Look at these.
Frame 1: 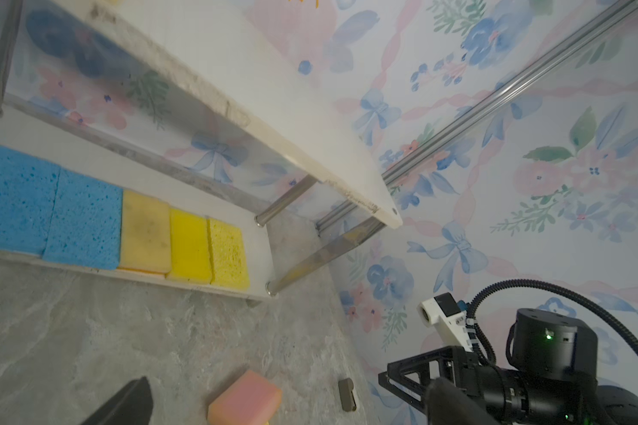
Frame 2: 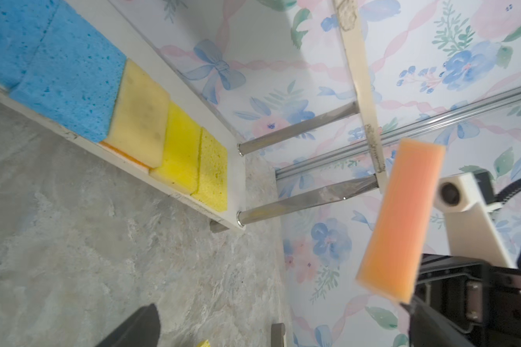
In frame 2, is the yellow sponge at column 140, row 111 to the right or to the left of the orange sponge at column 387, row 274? Left
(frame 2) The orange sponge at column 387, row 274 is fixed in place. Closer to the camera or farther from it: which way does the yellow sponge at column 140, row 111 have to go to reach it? Closer
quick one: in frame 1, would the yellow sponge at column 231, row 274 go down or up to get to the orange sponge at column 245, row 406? Down
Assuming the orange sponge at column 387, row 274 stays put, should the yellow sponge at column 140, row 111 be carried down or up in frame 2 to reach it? Down
